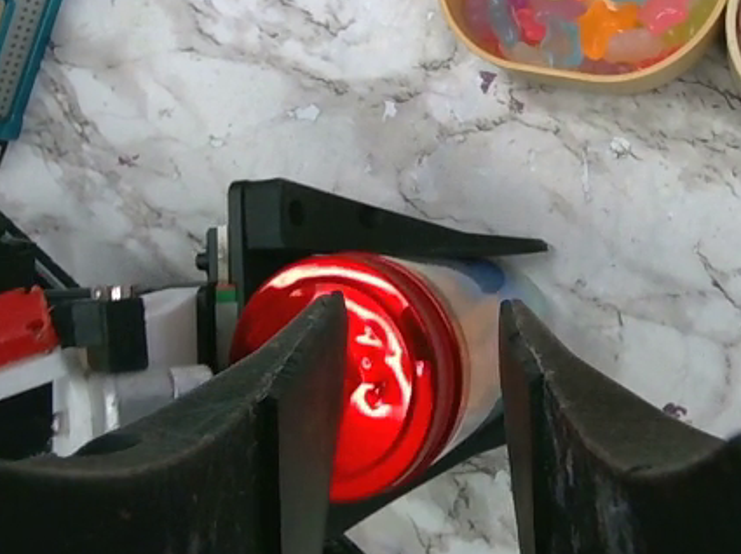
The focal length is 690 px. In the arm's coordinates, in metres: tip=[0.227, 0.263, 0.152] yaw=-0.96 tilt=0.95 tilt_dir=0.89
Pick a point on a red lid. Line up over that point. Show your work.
Red lid: pixel (403, 377)
Going straight down, the gripper lands at: (556, 281)
Gap right in the image ≈ -0.011 m
Gap up in the image ≈ -0.016 m
Image right, in the arm's axes = (cos(yaw), sin(yaw)) = (cos(-0.96), sin(-0.96)) = (0.574, -0.819)
Image up, in the arm's axes = (-sin(yaw), cos(yaw)) = (0.819, 0.574)
Move = gap right × image right + gap up × image up = -0.011 × (0.574, -0.819) + (-0.016) × (0.819, 0.574) = (-0.019, 0.000) m
New position = tip + move = (0.227, 0.263) + (-0.019, 0.000) = (0.208, 0.263) m
Distance to move = √((-0.019)² + 0.000²) = 0.019 m
Lined up before the move (within 0.02 m)? 0.019 < 0.02, so yes
